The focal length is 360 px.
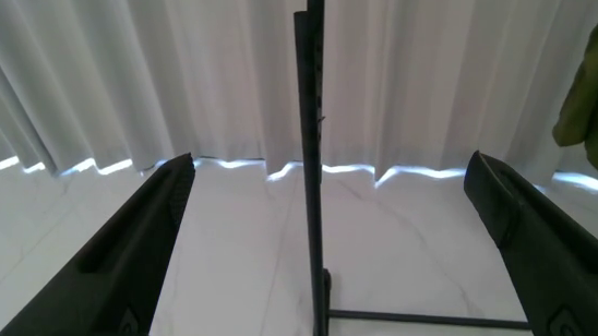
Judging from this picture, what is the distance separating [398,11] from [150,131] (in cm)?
99.9

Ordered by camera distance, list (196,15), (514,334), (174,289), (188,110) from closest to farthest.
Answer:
(514,334) → (174,289) → (196,15) → (188,110)

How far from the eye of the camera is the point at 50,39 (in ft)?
3.89

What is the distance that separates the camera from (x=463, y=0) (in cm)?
103.8

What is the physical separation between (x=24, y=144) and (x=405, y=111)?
1510 millimetres

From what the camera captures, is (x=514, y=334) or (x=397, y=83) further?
(x=397, y=83)

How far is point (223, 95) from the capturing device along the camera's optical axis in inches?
52.05

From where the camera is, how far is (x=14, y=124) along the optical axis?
1394 millimetres

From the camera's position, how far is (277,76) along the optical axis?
49.36 inches

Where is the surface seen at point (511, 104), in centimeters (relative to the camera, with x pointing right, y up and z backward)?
(68.4, 20.5, -113.5)

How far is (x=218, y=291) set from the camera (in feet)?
3.24

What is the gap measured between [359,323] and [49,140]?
1.33m

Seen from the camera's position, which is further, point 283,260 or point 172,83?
point 172,83

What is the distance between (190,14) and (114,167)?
71.7cm

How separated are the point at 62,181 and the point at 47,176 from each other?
3.92 inches

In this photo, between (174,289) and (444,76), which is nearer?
(174,289)

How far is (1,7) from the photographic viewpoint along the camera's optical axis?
113.3 cm

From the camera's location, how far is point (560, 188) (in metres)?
1.29

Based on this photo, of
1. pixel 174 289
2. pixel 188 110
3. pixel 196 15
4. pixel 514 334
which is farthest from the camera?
pixel 188 110

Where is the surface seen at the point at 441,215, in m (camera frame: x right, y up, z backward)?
(0.485, -0.162, -1.199)

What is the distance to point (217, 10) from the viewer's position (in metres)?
1.14

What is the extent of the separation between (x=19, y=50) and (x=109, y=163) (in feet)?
1.61

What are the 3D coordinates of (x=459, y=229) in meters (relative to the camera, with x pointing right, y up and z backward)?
(0.521, -0.200, -1.138)
